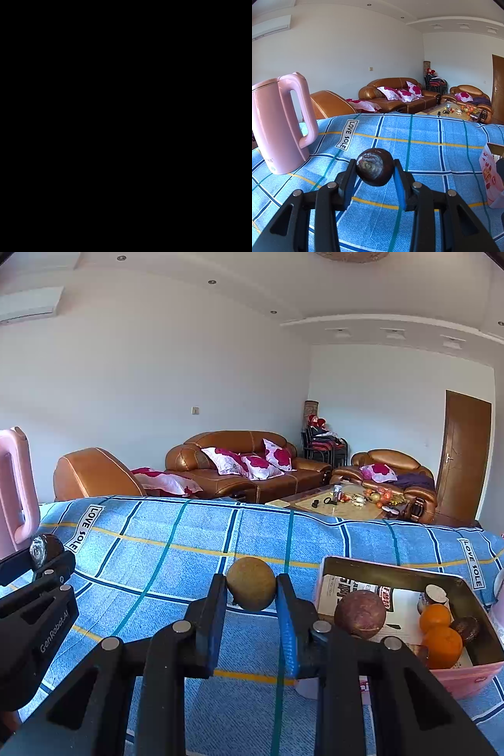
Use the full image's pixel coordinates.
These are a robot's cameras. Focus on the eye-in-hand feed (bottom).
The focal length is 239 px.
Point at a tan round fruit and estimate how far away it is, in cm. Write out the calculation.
Pixel: (250, 589)
Edges: (241, 557), (262, 610)
Size in pixels = √((262 - 241)² + (610 - 557)²) = 57 px
Physical size ≈ 2.7 cm
Depth = focal length · physical size / size in pixels = 239 · 2.7 / 57 = 11.3 cm
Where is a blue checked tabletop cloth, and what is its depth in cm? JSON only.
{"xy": [176, 547], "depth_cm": 30.4}
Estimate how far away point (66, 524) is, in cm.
32.3
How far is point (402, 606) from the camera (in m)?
0.229
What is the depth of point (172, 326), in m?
1.892
